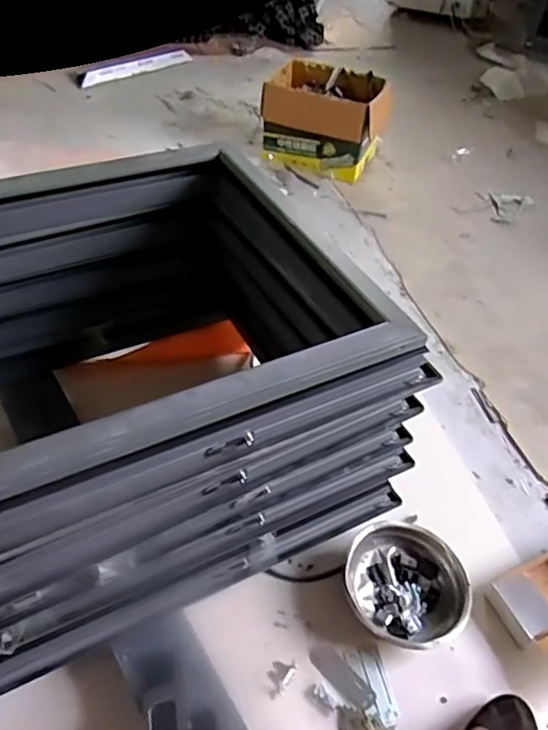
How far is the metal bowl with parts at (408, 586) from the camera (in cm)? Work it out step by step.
Endpoints: (344, 583), (471, 584)
Real span ≈ 19.1 cm
Span in the image = sqrt((471 - 344)^2 + (584 - 583)^2) = 127 px
Focal length ≈ 580 px
Distance = focal length * real span / span in the image = 580 * 19.1 / 127 = 87.2 cm
